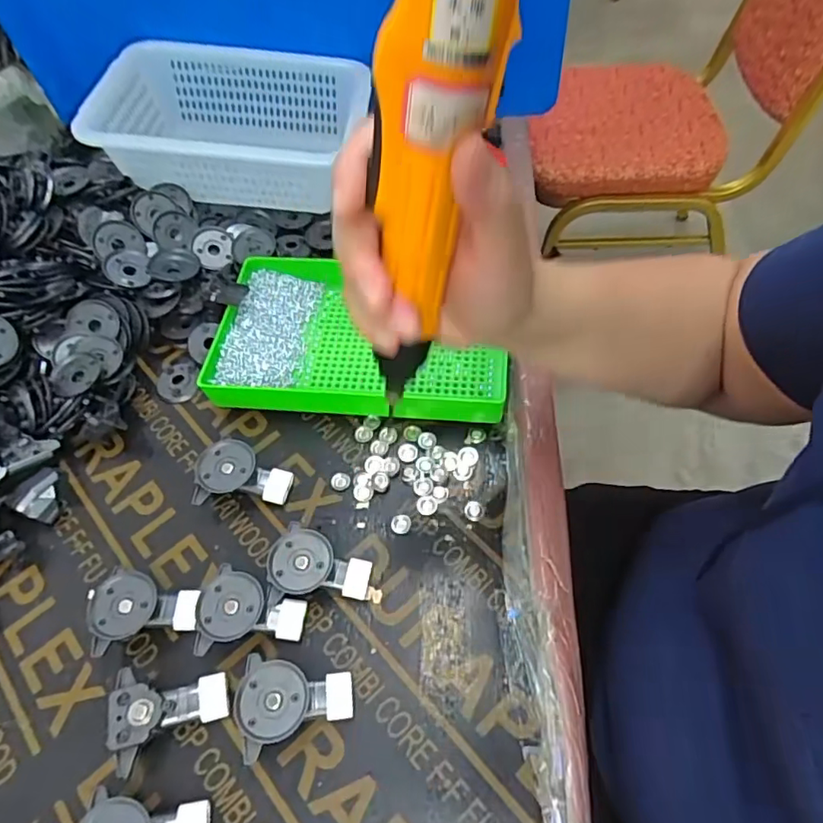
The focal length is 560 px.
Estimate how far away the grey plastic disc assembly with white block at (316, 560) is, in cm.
38.5
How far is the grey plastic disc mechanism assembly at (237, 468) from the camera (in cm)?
42.8
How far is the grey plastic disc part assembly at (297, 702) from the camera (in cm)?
34.0
